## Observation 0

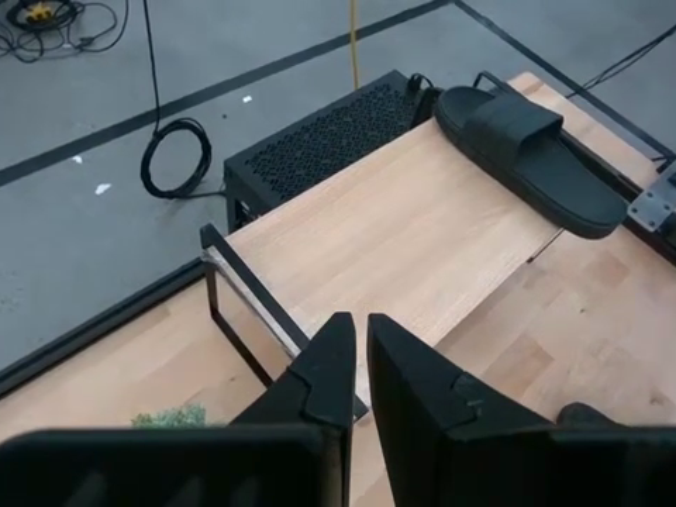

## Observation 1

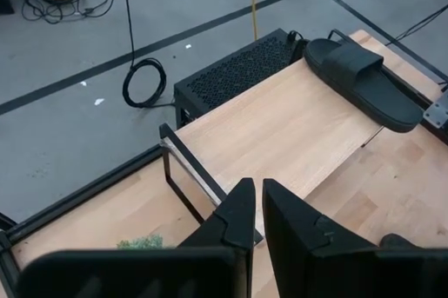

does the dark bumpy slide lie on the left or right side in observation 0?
Right.
